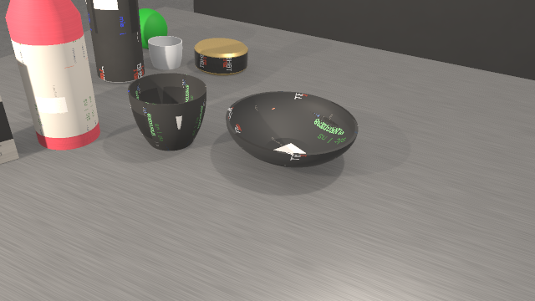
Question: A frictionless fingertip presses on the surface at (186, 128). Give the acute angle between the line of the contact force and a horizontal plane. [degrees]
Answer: 13 deg

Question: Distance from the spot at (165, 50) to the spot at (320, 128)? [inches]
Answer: 11.3 in

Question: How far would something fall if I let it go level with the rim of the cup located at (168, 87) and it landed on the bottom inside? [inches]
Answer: 2.4 in

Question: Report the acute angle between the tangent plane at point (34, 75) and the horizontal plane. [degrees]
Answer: 90 deg

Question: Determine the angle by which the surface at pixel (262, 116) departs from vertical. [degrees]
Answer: 50 deg

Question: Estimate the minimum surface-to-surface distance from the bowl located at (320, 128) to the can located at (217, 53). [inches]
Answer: 6.1 in

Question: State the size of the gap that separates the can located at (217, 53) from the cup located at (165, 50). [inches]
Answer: 0.7 in

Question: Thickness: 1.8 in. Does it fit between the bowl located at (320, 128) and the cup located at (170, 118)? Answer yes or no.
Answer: no

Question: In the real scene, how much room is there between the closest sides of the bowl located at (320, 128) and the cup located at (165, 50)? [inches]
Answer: 8.1 in

